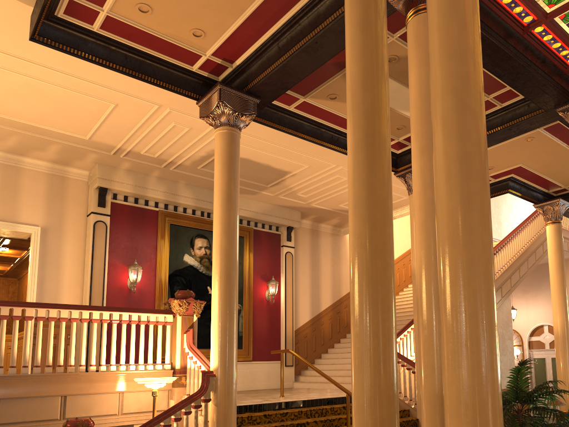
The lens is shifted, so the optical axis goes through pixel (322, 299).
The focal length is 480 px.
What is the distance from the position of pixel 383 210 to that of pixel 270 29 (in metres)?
3.63

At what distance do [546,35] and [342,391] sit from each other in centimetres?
723

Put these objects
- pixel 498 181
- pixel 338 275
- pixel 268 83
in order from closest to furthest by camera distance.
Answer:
pixel 268 83 → pixel 498 181 → pixel 338 275

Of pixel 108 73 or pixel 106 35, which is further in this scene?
pixel 108 73

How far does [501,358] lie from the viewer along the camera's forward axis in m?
13.4

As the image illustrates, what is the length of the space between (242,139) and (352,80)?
558cm

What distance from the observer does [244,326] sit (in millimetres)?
12147

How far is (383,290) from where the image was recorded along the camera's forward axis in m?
3.58

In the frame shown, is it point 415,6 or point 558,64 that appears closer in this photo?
point 415,6

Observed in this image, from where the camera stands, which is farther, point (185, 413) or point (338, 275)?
point (338, 275)

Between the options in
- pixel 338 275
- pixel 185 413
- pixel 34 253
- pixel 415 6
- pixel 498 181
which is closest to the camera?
pixel 415 6

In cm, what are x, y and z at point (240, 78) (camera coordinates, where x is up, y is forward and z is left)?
(309, 676, 119)

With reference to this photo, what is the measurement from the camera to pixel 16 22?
5.85 m

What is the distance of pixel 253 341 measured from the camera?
12316mm

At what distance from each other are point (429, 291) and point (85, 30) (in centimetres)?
522

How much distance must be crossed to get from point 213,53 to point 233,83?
1.97ft

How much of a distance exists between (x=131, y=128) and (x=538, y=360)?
1616 centimetres

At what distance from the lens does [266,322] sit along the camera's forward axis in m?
12.6

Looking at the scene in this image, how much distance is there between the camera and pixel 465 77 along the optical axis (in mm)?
3119

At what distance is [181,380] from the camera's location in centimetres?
713

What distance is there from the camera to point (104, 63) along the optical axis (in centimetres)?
606

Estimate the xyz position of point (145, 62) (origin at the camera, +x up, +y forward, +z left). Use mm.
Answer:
(3120, 6361, 2378)

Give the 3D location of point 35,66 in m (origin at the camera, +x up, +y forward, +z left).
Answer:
(3.23, 6.70, 4.03)
